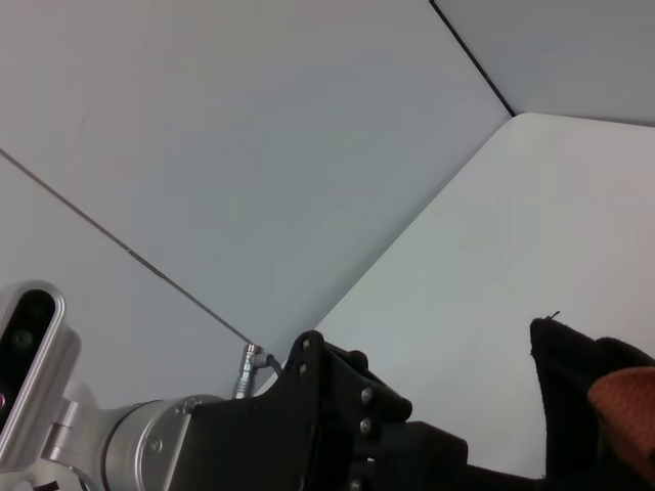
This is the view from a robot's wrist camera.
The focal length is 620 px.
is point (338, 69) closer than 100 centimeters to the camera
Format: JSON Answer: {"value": true}
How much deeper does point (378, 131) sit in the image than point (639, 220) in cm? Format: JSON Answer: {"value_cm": 19.6}
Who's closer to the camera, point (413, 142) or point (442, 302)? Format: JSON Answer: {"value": "point (442, 302)"}
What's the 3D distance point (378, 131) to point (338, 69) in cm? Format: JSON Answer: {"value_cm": 8.3}
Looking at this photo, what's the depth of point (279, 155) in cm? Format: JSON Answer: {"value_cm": 64.1}
